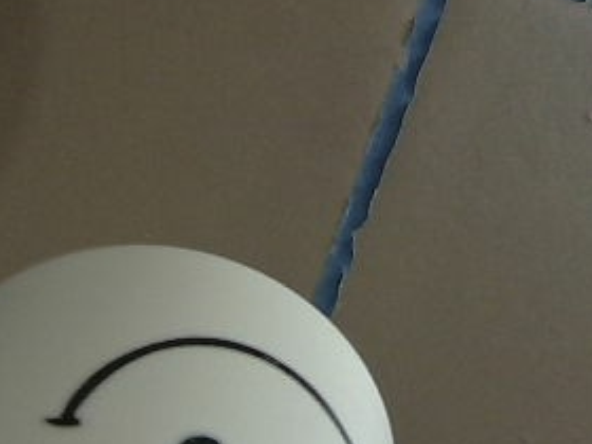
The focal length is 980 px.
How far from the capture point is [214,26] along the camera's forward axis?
28.1 cm

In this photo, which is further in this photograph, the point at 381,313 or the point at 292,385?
the point at 381,313

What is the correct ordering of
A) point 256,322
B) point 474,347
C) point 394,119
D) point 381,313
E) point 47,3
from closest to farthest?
point 256,322
point 47,3
point 394,119
point 381,313
point 474,347

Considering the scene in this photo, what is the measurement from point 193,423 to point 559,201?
0.266 metres

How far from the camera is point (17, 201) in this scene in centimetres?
27.3

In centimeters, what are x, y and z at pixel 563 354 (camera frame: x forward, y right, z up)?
(37.6, 10.1, -5.0)

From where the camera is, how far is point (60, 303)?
0.426ft

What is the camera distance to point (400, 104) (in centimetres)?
31.4

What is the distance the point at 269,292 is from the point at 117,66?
14.8 centimetres

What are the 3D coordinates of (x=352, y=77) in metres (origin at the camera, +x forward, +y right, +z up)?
(0.304, 0.017, 0.045)

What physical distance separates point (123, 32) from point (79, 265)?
146mm

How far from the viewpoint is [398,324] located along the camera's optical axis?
0.340 meters

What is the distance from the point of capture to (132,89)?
276mm

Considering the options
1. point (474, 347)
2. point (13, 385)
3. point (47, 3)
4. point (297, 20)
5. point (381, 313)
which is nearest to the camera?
point (13, 385)

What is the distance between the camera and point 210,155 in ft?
0.958

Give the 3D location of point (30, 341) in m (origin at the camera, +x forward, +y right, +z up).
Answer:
(0.122, -0.032, -0.014)

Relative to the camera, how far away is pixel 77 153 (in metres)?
0.275

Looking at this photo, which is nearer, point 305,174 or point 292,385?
point 292,385

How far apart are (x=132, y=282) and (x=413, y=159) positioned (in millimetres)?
200

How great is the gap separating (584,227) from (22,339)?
27.8cm

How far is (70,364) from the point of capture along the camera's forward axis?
0.117 metres

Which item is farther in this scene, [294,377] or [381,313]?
[381,313]
